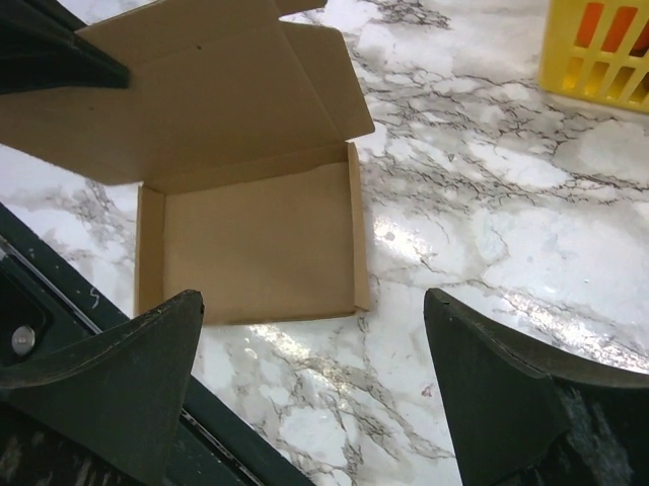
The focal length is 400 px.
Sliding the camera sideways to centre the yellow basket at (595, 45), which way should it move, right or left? right
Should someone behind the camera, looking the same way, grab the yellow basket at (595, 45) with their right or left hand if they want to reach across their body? left
